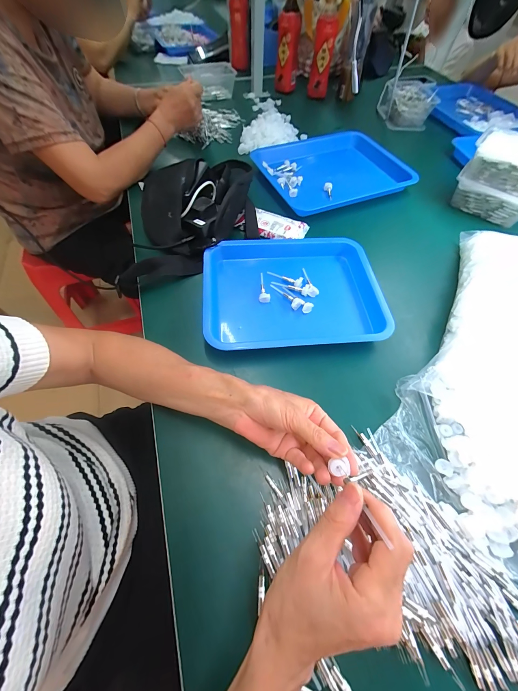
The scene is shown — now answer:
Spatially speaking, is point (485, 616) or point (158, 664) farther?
point (158, 664)

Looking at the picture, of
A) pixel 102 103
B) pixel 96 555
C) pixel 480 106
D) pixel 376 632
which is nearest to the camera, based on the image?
pixel 376 632

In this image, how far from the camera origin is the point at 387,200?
2.061 ft

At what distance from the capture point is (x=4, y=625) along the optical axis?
19.7 cm

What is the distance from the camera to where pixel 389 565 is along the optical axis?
0.163m

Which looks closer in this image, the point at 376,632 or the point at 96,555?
the point at 376,632

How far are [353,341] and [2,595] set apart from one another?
1.385 ft

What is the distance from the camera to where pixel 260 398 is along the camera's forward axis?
272mm

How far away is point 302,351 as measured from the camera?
1.277 feet

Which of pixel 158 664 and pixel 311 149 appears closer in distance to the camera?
pixel 158 664

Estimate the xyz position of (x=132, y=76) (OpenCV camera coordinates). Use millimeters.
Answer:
(-483, -1030, 1023)

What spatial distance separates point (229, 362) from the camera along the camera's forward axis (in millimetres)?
393

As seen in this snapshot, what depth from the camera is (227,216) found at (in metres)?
0.495

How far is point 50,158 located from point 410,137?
985 millimetres

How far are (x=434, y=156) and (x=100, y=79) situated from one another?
97.0cm

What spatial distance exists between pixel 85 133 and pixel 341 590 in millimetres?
900

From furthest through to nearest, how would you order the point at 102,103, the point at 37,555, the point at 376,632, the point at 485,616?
the point at 102,103 > the point at 485,616 > the point at 37,555 > the point at 376,632

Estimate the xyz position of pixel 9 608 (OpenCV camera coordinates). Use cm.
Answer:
(-18.9, 20.0, 20.2)

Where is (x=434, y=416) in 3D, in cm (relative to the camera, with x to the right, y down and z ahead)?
(23.6, 9.5, 35.8)

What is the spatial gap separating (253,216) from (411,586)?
0.594 metres

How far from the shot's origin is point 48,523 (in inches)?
9.53

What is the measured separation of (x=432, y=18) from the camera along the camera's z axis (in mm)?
1462

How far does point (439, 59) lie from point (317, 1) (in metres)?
0.822
